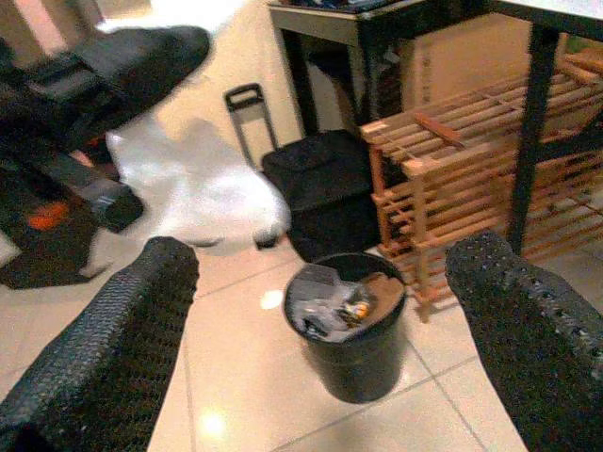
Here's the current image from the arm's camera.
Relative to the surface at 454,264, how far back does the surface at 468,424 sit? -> Depth-wise, the surface at 468,424 exceeds the surface at 454,264 by 61 centimeters.
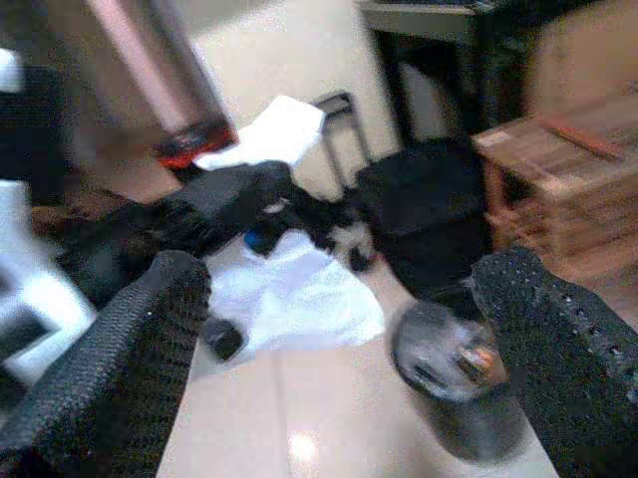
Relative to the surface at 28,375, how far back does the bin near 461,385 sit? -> Depth-wise, the bin near 461,385 exceeds the surface at 28,375 by 52 centimeters.
